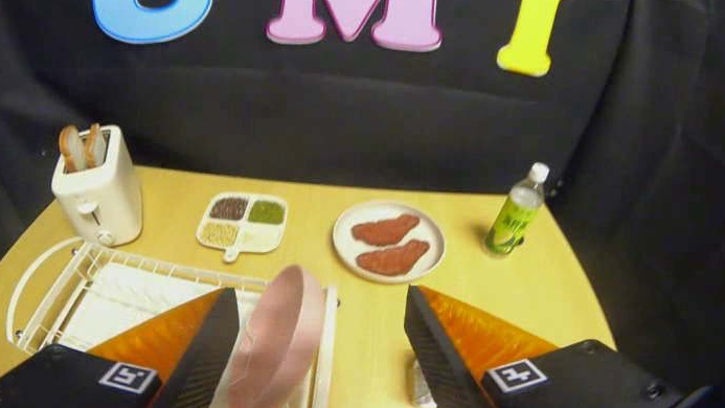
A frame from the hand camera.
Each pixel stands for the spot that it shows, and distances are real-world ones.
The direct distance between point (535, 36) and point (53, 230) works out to one thousand one hundred forty-six millimetres.
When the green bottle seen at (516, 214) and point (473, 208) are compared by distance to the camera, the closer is the green bottle seen at (516, 214).
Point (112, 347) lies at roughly eighty-two millimetres from the camera.
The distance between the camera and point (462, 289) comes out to five hundred fifty-seven millimetres.
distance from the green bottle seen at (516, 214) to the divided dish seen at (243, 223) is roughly four hundred eighty-four millimetres
